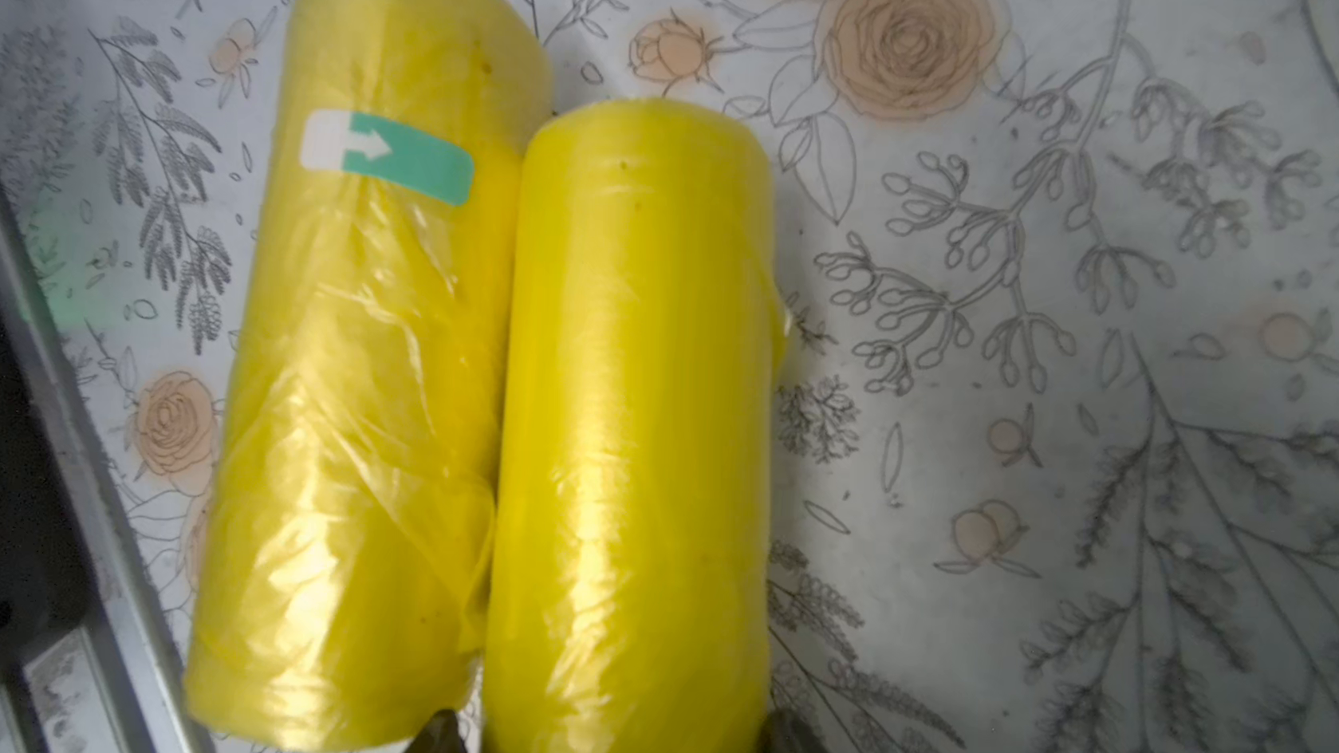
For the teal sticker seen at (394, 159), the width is 0.4 inches.
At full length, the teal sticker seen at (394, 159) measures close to 1.1 inches.
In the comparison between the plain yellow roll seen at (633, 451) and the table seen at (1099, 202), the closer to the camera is the plain yellow roll.
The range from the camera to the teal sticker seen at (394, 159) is 3.6 inches.
